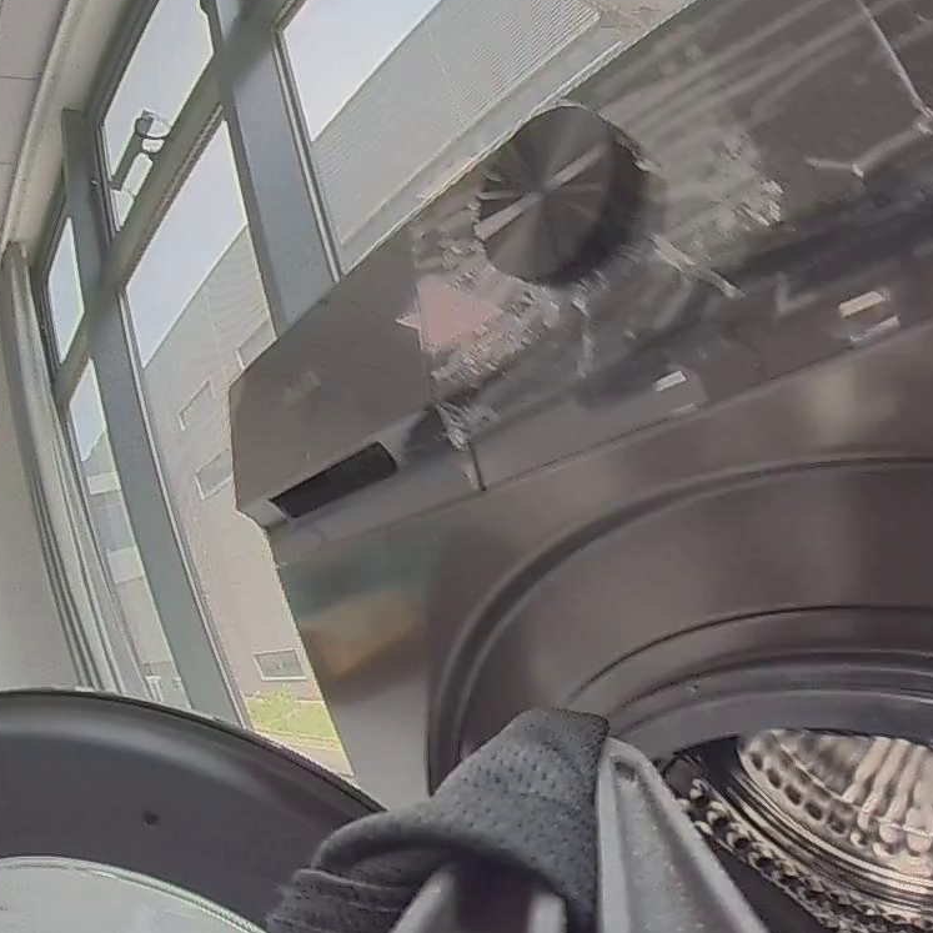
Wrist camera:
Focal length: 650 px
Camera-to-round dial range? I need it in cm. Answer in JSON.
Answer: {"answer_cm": 19.7}
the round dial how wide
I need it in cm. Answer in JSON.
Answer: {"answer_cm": 6.1}
